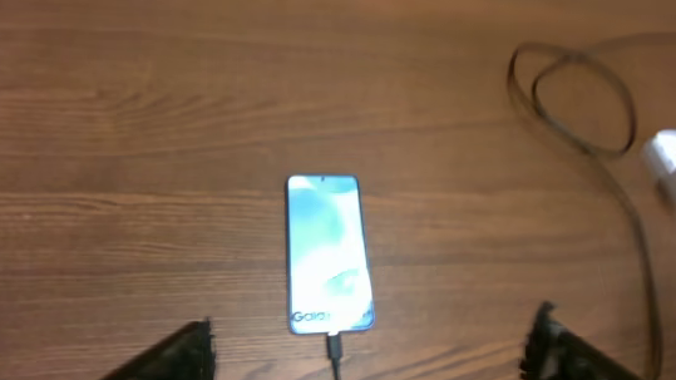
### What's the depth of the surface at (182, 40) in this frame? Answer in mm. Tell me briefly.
The estimated depth of the surface at (182, 40) from the camera is 493 millimeters.

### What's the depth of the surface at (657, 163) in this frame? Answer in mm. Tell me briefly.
The estimated depth of the surface at (657, 163) from the camera is 522 millimeters.

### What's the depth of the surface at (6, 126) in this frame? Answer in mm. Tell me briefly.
The estimated depth of the surface at (6, 126) from the camera is 404 millimeters.

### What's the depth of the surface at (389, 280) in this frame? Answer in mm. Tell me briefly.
The estimated depth of the surface at (389, 280) from the camera is 392 millimeters.

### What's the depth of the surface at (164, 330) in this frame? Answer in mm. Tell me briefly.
The estimated depth of the surface at (164, 330) from the camera is 340 millimeters.

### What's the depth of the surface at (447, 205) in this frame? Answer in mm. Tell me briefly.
The estimated depth of the surface at (447, 205) from the camera is 445 millimeters.

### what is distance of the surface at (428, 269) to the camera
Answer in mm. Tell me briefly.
In this image, the depth of the surface at (428, 269) is roughly 405 millimeters.

